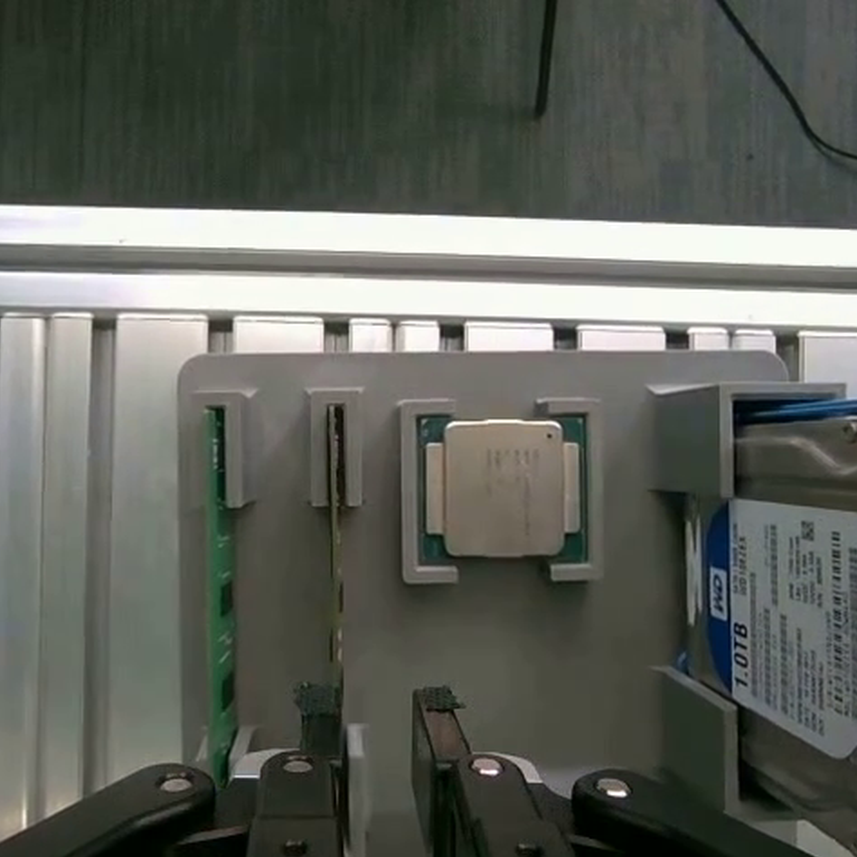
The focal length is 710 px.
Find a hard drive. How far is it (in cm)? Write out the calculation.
Position in the image: (814, 617)
Endpoints: (804, 422), (804, 816)
Size in pixels = 816 − 422 = 394 px
Actual size ≈ 10.0 cm
Distance = focal length × actual size ÷ size in pixels = 710 × 10.0 ÷ 394 = 18.0 cm
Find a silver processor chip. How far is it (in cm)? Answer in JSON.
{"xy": [498, 490], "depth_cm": 22.5}
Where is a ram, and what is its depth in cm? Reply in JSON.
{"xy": [339, 545], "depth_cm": 23.4}
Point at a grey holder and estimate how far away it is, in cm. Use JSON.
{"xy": [489, 653], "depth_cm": 23.8}
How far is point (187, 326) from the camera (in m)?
0.24
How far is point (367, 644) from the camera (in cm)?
23.6
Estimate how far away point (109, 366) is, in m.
0.25
